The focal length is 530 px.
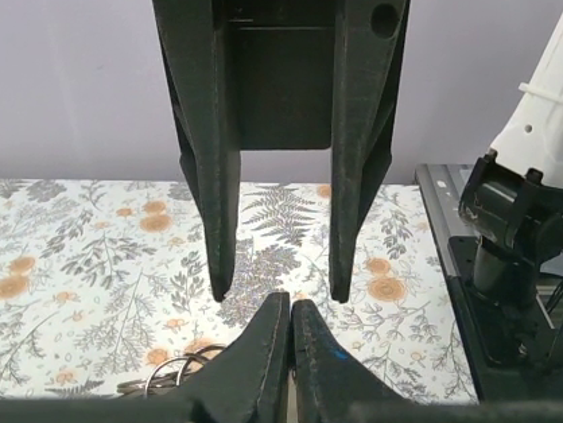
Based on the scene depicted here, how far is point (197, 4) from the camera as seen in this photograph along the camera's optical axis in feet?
0.49

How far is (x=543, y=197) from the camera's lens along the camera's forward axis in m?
0.43

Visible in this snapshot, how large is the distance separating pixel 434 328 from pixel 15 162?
0.67 metres

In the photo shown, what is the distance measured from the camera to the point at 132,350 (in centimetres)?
48.7

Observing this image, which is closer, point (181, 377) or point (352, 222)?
point (352, 222)

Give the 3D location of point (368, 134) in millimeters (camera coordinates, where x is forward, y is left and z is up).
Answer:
(152, -25, 22)

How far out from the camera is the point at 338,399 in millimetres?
76

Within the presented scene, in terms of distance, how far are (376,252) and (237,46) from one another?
46.3cm

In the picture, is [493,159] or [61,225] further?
[61,225]

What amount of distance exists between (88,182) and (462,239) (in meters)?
0.53

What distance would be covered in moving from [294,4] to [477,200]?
352 millimetres

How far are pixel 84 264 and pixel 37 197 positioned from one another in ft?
0.64

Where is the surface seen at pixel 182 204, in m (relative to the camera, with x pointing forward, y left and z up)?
(0.717, 0.132, 0.009)

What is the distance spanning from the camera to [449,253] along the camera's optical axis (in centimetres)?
60.0

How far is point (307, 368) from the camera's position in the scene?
9.3 cm

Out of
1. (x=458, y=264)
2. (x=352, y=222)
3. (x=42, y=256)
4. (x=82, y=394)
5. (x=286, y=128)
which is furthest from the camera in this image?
(x=42, y=256)

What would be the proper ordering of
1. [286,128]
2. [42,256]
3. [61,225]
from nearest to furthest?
[286,128], [42,256], [61,225]

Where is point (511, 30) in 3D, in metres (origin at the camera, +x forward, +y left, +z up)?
(0.685, -0.297, 0.234)

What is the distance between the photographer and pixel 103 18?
703mm

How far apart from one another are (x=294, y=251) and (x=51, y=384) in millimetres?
290

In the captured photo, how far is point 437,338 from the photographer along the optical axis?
1.604ft

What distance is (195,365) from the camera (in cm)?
46.9

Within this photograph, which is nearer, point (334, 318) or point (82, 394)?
point (82, 394)
